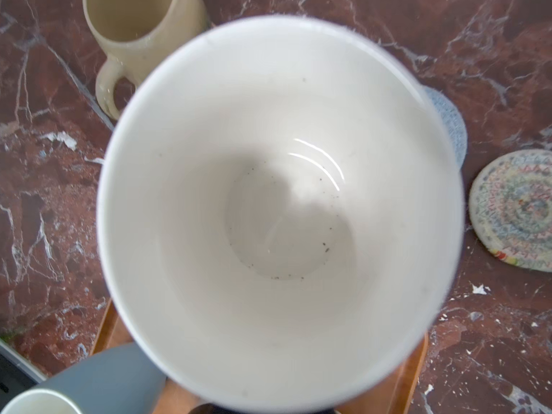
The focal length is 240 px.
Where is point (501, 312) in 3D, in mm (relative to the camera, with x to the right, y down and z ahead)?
(210, 92, 234)

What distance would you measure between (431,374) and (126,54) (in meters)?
0.382

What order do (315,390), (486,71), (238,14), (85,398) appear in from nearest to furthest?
(315,390), (85,398), (486,71), (238,14)

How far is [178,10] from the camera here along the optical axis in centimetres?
19.6

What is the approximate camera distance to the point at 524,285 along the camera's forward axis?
23.4 centimetres

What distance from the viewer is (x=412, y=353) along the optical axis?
231 millimetres

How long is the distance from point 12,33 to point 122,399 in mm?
457

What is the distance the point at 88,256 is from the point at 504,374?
442 millimetres

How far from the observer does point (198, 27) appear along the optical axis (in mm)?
217

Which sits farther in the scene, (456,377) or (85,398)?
(456,377)

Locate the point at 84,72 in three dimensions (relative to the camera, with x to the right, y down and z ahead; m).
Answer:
(-0.245, -0.161, 0.303)

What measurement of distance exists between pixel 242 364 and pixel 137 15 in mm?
314

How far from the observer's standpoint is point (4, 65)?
31.7 centimetres

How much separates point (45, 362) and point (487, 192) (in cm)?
50.7

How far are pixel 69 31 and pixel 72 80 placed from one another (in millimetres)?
65

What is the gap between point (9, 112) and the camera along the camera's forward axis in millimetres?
309

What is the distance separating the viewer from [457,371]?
0.763ft

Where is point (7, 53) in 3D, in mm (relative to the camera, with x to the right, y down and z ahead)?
(-365, -196, 318)

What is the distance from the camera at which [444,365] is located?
23.4cm

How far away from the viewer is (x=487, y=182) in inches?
9.39

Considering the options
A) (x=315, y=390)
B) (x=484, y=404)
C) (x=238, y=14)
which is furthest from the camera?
(x=238, y=14)

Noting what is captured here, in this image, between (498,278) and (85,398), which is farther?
(498,278)

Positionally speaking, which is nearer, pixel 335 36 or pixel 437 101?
pixel 335 36
